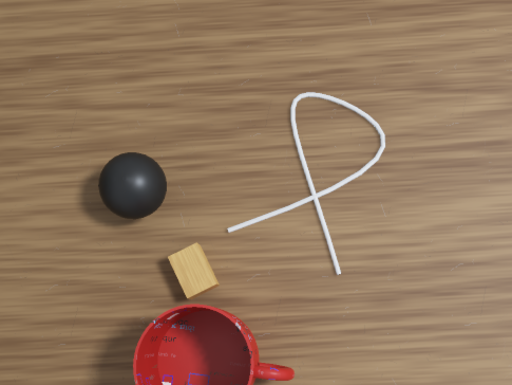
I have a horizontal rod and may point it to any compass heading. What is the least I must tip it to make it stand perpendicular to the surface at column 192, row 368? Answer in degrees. 90°
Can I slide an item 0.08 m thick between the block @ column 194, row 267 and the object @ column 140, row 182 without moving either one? no
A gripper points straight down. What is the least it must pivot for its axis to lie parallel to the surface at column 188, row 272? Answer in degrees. 90°
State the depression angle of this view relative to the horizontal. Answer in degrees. 78°
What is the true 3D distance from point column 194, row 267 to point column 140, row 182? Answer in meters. 0.09 m
